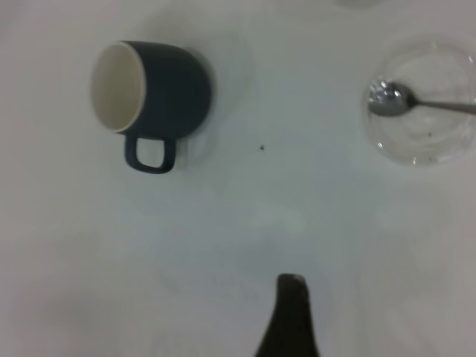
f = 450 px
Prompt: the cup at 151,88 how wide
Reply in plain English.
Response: In reality, the cup at 151,88 is 10.8 centimetres wide.

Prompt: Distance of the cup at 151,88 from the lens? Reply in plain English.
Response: The range from the camera to the cup at 151,88 is 38.6 centimetres.

